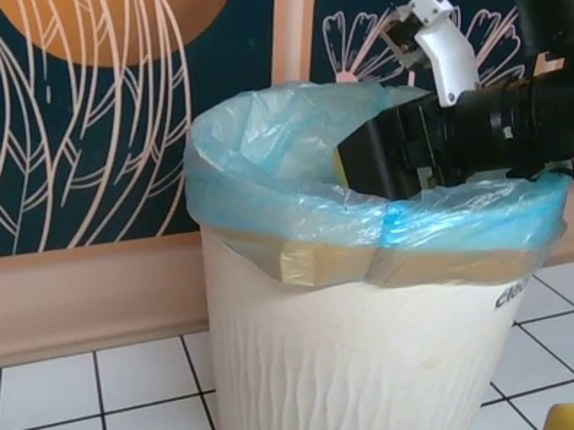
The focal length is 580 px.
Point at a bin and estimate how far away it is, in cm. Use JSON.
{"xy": [363, 312], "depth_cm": 33.7}
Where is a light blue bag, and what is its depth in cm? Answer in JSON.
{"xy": [263, 188], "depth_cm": 32.2}
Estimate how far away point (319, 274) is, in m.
0.31
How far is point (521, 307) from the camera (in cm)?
73.3
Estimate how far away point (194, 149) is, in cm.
38.0
